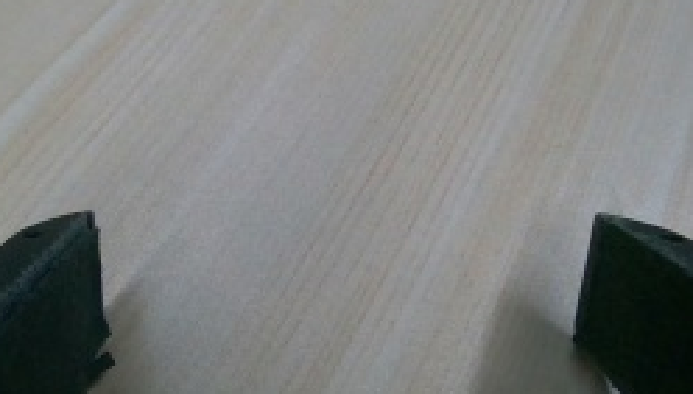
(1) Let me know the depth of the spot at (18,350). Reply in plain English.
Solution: Seen from the camera, the spot at (18,350) lies at a depth of 63 millimetres.
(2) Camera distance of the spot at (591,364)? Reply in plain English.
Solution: From the viewpoint of this photo, the spot at (591,364) is 105 millimetres away.
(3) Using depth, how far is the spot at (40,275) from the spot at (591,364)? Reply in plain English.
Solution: Straight-line distance, the spot at (40,275) to the spot at (591,364): 87 millimetres.
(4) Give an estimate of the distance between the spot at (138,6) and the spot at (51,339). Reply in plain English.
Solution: Straight-line distance, the spot at (138,6) to the spot at (51,339): 90 millimetres.
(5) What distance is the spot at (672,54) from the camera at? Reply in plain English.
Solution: Relative to the camera, the spot at (672,54) sits at a depth of 141 millimetres.
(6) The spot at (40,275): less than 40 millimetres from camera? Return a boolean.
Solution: false
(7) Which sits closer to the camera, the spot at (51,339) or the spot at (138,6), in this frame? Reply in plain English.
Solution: Looking at the spot at (51,339) and the spot at (138,6), what sits nearer the lens is the spot at (51,339).
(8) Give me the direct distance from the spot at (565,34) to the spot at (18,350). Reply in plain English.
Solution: The direct distance between the spot at (565,34) and the spot at (18,350) works out to 127 millimetres.
